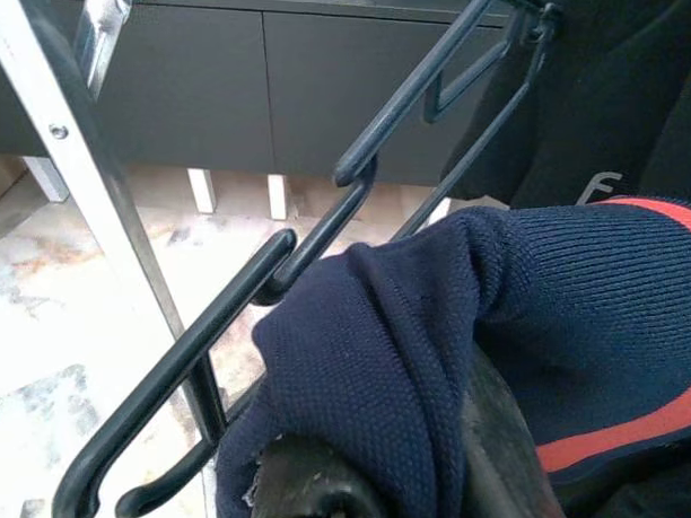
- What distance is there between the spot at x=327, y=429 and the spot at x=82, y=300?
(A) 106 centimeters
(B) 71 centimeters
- A
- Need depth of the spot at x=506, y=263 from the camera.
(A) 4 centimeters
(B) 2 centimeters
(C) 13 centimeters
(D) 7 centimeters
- D
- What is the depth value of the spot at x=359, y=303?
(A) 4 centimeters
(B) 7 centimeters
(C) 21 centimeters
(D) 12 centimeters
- B
